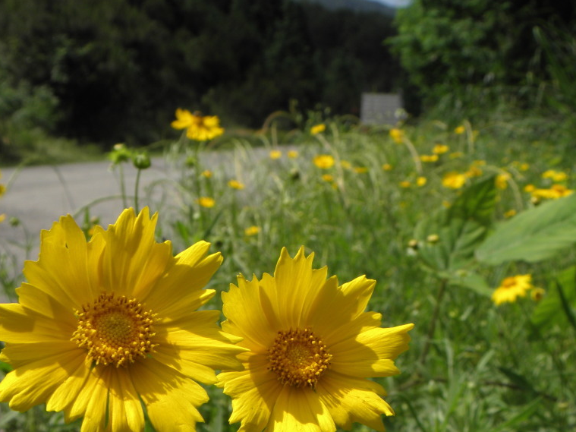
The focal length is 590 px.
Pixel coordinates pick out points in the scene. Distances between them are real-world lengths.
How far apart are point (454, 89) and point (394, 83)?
529 inches

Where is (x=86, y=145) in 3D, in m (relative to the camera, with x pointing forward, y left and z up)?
(11.69, 3.95, 1.38)

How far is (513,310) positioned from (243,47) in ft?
68.3

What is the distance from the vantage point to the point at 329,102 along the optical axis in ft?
77.1

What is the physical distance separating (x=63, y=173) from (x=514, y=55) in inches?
359

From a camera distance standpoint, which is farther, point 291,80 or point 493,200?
point 291,80

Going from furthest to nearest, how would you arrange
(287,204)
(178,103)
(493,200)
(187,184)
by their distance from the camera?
(178,103) > (187,184) > (287,204) > (493,200)

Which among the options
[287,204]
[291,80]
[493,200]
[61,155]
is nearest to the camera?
[493,200]

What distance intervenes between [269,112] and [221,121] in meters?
3.38

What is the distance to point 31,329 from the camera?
1.77 feet

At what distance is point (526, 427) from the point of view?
3.78ft

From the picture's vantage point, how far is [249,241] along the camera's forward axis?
2045 mm

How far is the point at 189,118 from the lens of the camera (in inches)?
87.5

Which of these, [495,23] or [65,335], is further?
[495,23]

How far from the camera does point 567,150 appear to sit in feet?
17.0

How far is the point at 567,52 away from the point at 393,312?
6.24m

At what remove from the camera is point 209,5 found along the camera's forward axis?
22.3 metres

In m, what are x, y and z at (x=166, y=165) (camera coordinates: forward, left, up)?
(3.73, 0.76, 0.31)

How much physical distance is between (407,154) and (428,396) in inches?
138

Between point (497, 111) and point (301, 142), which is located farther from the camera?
point (497, 111)

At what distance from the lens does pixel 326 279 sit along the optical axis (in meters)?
0.59

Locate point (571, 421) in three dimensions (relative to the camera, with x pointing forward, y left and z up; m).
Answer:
(1.34, -0.65, -0.47)

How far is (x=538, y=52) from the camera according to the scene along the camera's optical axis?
632 cm
